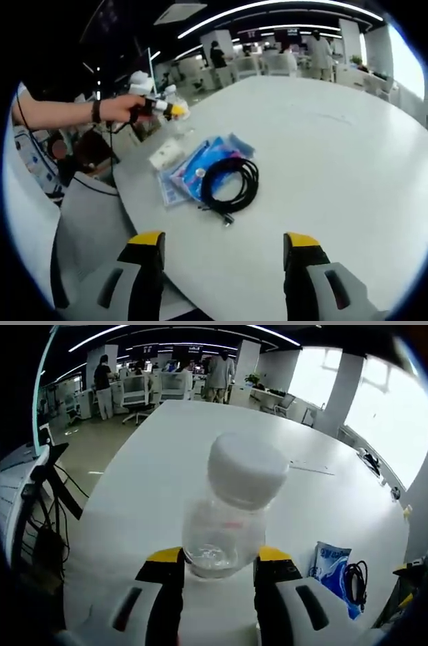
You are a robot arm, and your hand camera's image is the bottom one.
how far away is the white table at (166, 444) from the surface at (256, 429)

Roughly 37.6 cm

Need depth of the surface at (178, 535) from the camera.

Roughly 20.2 cm

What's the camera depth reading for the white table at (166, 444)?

Roughly 36.8 cm

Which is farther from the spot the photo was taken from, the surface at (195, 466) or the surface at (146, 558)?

The surface at (195, 466)

